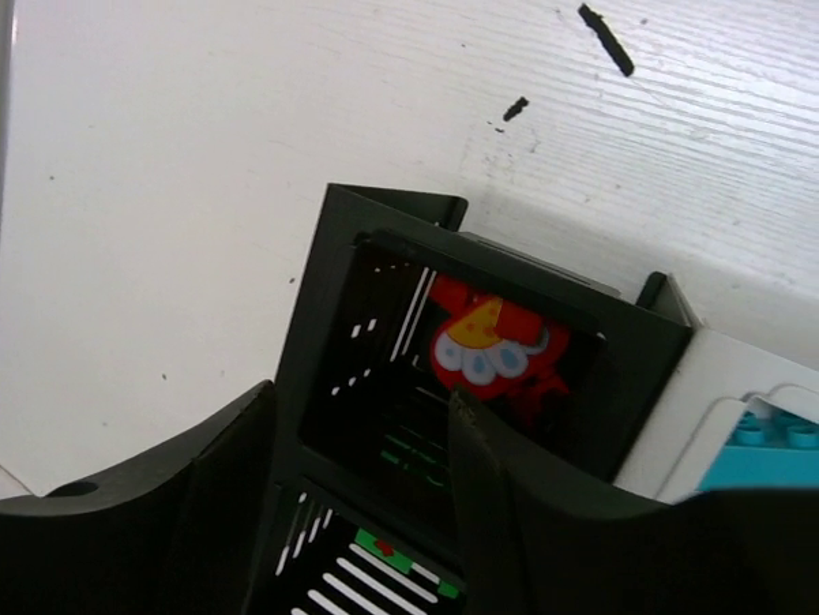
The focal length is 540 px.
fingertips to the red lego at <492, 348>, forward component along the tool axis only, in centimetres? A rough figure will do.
Still 5 cm.
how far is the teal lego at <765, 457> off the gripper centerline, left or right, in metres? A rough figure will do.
It's 0.14 m to the right.
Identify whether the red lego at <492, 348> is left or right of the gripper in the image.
right
